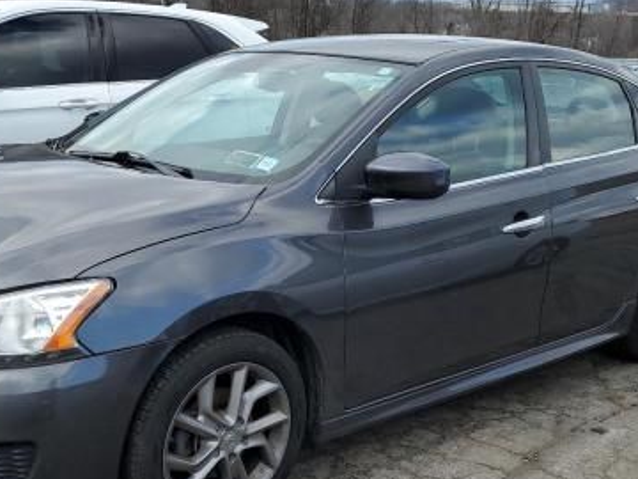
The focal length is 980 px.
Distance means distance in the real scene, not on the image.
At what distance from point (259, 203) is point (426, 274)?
29.9 inches

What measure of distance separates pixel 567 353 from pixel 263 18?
104 ft

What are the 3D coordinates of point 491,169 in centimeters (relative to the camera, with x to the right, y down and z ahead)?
(72, -29, 411)

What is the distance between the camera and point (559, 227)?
4.28 m

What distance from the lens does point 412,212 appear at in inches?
145

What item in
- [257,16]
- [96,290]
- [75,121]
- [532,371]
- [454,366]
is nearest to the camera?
[96,290]

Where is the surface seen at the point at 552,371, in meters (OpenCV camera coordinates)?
(1.22, 0.69, 5.13)

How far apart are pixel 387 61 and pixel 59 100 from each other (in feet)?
9.87

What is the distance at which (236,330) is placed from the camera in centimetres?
315

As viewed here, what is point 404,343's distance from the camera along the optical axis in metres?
3.68

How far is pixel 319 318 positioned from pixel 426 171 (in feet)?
2.04

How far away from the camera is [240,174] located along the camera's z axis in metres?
3.54

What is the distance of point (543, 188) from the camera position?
423cm

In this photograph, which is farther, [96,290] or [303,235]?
[303,235]

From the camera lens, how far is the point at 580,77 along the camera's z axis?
4.71m

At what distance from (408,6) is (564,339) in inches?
1441

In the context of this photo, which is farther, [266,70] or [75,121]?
[75,121]

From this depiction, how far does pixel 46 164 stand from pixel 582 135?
242 centimetres

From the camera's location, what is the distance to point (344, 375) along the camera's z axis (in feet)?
11.5

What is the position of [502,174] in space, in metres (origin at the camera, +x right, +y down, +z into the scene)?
(0.76, -0.27, 4.13)

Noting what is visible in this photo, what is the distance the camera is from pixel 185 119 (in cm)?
413

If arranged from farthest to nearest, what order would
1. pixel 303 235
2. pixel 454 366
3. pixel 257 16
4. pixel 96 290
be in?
pixel 257 16, pixel 454 366, pixel 303 235, pixel 96 290

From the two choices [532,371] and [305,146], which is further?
[532,371]
